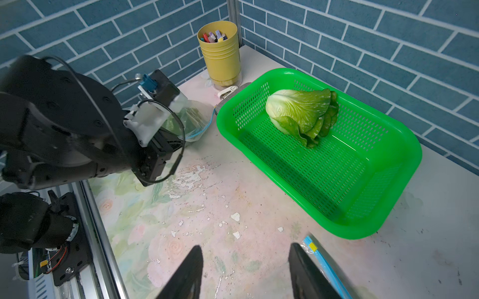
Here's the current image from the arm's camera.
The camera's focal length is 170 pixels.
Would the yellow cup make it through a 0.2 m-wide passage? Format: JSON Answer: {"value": true}
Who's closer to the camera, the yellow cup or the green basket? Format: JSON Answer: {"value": "green basket"}
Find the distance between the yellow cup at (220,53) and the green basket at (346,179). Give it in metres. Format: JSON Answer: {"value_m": 0.449}
